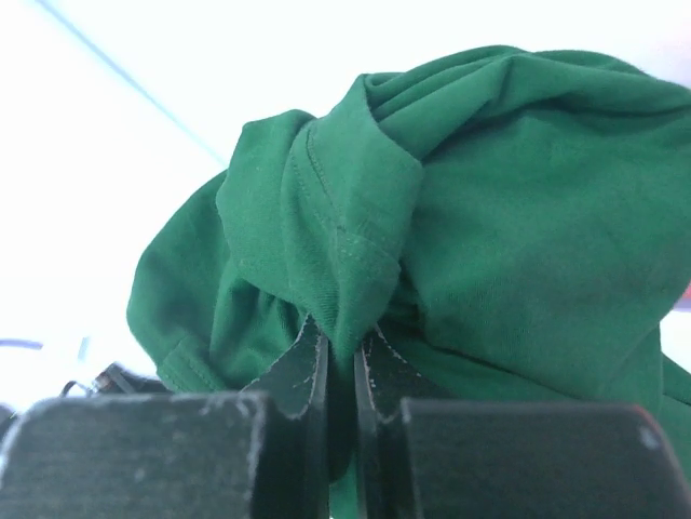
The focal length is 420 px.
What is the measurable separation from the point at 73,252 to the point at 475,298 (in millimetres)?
847

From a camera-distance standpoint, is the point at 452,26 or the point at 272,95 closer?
the point at 452,26

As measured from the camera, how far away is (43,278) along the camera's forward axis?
743mm

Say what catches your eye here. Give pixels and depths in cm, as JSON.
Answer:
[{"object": "green cloth", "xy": [486, 216], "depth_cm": 15.4}]

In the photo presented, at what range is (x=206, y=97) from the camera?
85.1 cm

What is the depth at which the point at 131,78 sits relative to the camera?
0.838 meters

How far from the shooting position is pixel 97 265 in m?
0.816

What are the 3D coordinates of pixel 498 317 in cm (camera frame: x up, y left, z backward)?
(-1.7, -5.1, -14.0)

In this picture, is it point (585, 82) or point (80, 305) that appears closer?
point (585, 82)

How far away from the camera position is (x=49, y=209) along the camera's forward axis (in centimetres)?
74.4

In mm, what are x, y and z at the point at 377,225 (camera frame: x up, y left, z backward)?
(11, -8, -115)

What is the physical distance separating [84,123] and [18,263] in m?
0.279

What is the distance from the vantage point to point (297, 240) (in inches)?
5.07

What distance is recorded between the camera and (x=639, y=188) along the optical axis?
171 mm

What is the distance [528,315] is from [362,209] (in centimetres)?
7.1

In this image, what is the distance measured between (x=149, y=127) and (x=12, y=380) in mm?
537

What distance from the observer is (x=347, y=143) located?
134mm

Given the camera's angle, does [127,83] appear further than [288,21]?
Yes
